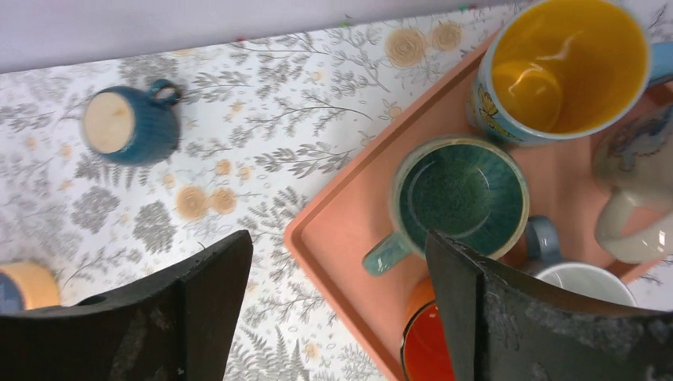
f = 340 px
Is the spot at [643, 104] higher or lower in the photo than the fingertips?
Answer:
Higher.
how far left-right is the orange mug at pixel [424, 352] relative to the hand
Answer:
Right by 67 millimetres.
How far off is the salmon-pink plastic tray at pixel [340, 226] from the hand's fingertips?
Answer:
197 millimetres.
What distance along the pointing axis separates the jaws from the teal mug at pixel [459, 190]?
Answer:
121 millimetres.
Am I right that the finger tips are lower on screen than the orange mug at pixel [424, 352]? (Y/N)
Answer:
N.
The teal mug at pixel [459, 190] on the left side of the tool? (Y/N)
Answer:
N.
